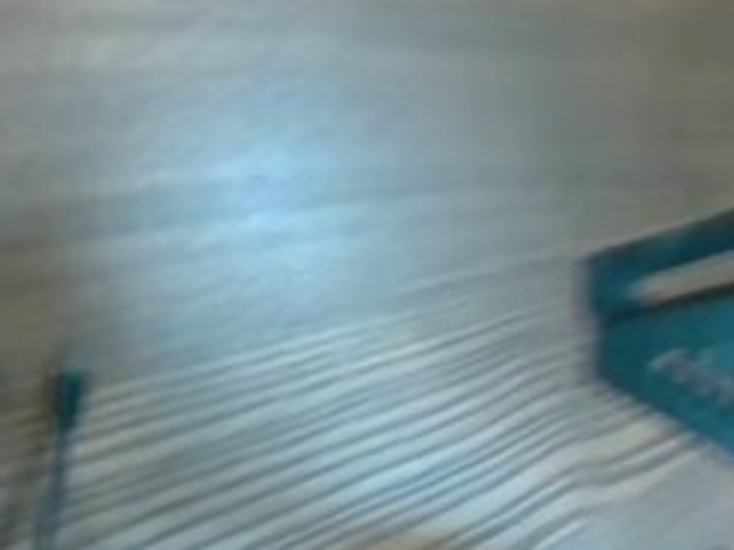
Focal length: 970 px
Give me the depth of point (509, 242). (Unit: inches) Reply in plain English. Point (509, 242) is at a depth of 17.9 in.
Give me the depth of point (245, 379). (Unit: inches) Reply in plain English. Point (245, 379) is at a depth of 13.7 in.
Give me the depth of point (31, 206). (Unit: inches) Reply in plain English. Point (31, 206) is at a depth of 11.4 in.
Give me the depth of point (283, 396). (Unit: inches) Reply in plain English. Point (283, 396) is at a depth of 14.2 in.
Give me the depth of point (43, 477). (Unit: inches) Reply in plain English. Point (43, 477) is at a depth of 11.5 in.
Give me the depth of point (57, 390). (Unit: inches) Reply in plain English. Point (57, 390) is at a depth of 11.6 in.
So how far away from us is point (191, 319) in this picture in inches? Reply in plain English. Seen from the camera, point (191, 319) lies at a depth of 13.0 in.
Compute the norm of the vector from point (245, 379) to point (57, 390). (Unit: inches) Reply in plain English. Point (245, 379) and point (57, 390) are 2.9 in apart.
